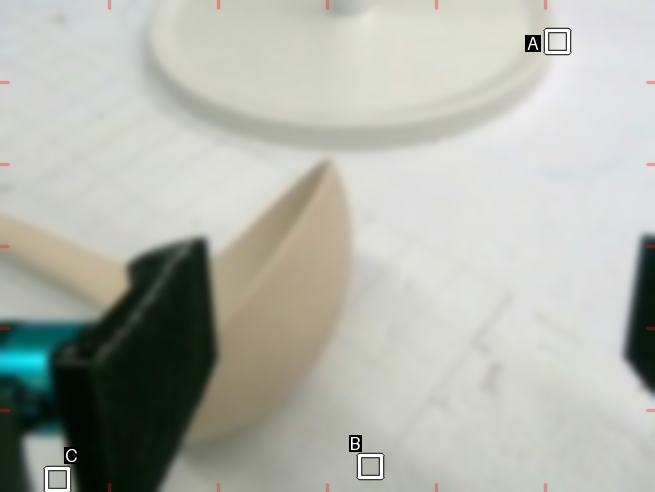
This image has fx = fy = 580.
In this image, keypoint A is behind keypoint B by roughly 14.1 cm.
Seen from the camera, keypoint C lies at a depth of 15.3 cm.
